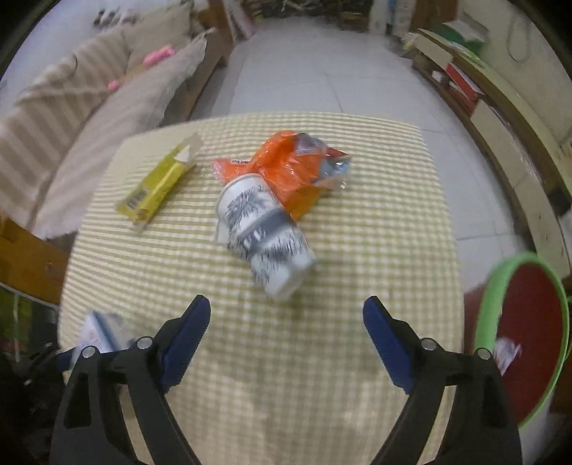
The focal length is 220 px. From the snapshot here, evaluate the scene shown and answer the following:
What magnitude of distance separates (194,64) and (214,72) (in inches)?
29.99

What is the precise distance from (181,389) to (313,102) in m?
1.22

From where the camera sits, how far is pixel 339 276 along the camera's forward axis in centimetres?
18.6

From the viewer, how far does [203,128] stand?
288 millimetres

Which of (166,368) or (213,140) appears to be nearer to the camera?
(166,368)

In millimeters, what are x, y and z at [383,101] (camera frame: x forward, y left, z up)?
(959, -534, 775)

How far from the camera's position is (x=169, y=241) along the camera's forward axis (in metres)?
0.22

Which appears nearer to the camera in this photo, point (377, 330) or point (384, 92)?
point (377, 330)

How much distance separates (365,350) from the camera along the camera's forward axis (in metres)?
0.16

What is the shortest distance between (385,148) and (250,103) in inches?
42.46

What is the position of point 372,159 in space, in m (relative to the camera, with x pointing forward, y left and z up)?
(0.233, -0.101, 0.096)

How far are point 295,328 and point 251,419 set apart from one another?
0.314ft

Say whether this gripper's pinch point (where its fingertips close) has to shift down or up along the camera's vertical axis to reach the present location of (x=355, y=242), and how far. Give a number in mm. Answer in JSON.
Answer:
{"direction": "up", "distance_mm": 35}

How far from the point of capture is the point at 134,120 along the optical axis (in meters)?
0.48

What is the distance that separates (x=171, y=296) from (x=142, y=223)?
0.10m

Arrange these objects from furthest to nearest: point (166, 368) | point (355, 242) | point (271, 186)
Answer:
point (355, 242)
point (271, 186)
point (166, 368)

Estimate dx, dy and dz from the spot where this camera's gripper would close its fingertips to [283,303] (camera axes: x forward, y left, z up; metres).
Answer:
(0.054, 0.004, -0.016)

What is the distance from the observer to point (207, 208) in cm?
22.8

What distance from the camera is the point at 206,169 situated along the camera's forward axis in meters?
0.25

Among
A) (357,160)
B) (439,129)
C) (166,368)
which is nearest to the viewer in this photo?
(166,368)

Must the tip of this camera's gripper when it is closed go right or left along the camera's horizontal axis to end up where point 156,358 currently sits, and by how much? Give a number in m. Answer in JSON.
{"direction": "left", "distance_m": 0.050}

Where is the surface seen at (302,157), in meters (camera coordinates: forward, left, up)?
(0.167, -0.013, 0.067)

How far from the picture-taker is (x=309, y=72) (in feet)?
3.78

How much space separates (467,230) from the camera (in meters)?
0.64

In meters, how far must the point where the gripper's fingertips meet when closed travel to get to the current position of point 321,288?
0.06

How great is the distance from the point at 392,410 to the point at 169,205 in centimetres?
31.7

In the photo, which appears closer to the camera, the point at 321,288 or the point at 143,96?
the point at 321,288
